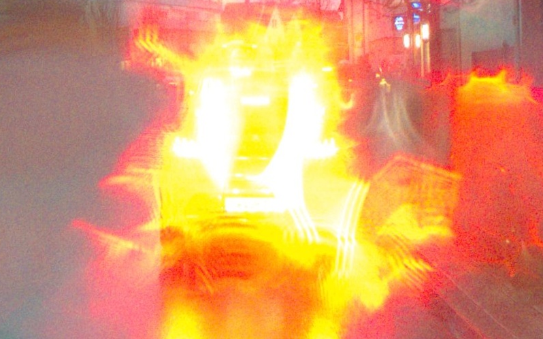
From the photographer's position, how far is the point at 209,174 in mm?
9467

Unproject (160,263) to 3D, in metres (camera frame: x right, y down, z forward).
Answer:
(-0.94, 0.75, 9.37)

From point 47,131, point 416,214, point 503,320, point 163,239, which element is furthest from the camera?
point 47,131

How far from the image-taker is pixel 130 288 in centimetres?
849

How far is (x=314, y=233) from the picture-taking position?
31.2ft

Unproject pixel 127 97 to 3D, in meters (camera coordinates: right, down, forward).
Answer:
(-6.38, -3.03, 48.51)

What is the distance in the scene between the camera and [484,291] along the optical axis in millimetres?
8058

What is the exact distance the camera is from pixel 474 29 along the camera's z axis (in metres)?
28.7

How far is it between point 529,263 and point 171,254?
3109 mm

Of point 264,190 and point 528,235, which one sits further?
point 264,190

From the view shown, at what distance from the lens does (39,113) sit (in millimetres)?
29113

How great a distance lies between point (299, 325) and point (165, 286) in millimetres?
1187

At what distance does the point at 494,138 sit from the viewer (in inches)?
391

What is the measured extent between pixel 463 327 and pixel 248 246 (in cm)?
272

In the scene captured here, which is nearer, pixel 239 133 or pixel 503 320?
pixel 503 320

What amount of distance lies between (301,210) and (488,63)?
2021 centimetres

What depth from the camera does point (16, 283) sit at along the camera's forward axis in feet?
27.7

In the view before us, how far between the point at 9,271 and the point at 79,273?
0.56 meters

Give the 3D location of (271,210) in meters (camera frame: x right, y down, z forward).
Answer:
(0.00, 0.33, 9.37)

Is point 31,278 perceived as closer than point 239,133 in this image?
Yes

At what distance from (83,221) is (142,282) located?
3493mm

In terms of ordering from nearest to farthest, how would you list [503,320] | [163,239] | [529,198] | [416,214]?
[503,320], [529,198], [163,239], [416,214]

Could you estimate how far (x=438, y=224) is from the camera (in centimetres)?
1161
